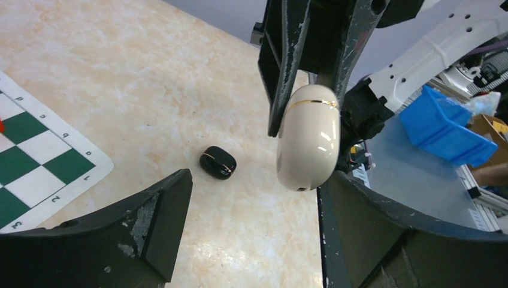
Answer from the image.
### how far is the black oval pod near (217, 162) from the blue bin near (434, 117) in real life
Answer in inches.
around 24.7 inches

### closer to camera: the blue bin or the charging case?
the charging case

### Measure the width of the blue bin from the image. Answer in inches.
around 10.4 inches

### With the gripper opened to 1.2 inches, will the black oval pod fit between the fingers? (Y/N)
N

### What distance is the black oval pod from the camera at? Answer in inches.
around 14.8 inches

